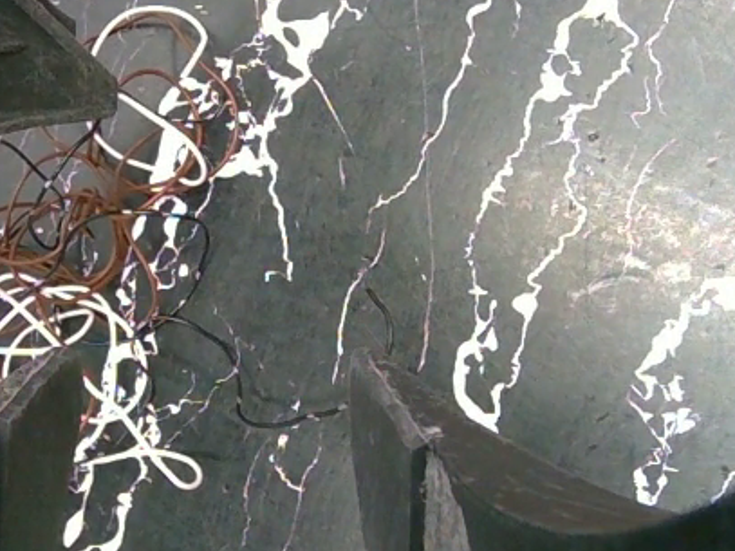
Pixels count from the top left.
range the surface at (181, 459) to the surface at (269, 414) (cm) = 3.9
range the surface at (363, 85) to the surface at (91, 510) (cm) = 18.9
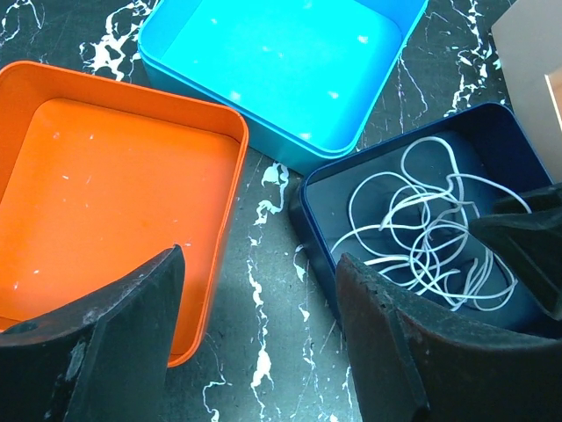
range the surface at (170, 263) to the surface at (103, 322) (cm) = 5.1
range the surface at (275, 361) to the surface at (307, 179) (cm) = 14.4
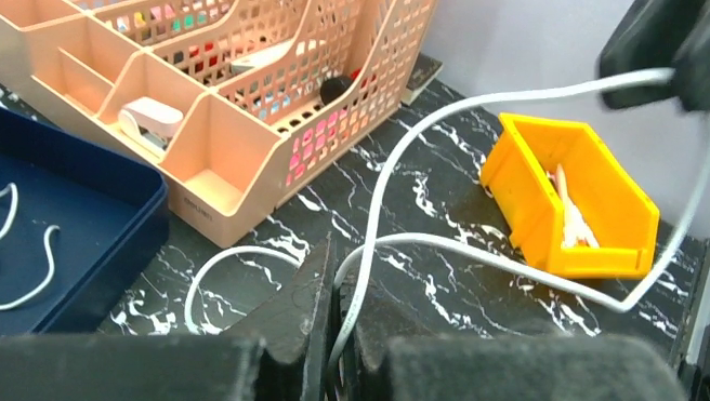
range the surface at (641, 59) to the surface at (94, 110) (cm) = 46.7
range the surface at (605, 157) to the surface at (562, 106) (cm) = 17.1
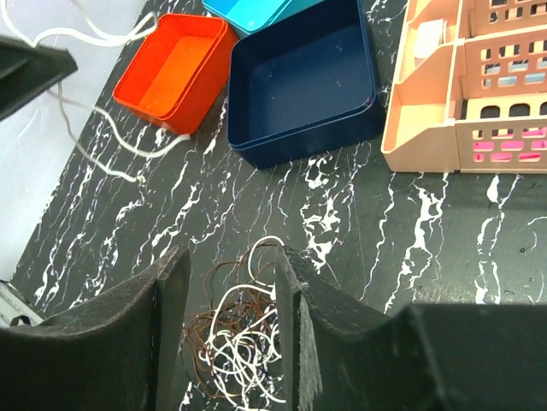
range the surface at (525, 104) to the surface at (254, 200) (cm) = 30.5
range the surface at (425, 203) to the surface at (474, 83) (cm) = 12.5
